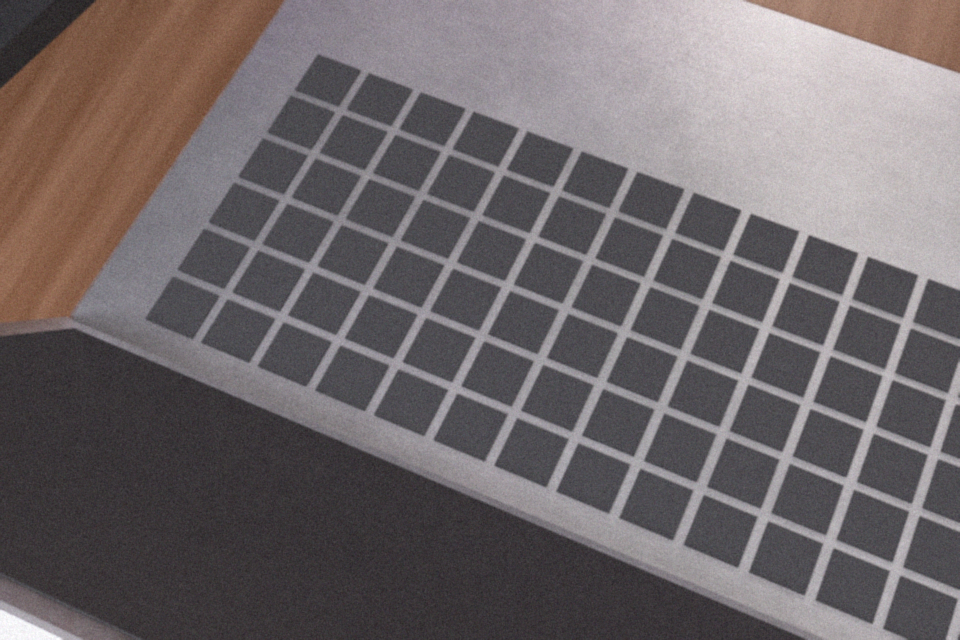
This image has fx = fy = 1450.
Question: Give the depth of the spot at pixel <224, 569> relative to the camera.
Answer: 278 millimeters.

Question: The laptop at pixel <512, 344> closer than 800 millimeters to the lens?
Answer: Yes.

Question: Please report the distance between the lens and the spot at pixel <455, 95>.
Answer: 475 millimeters.

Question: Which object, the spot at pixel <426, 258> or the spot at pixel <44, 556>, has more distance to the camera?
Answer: The spot at pixel <426, 258>.

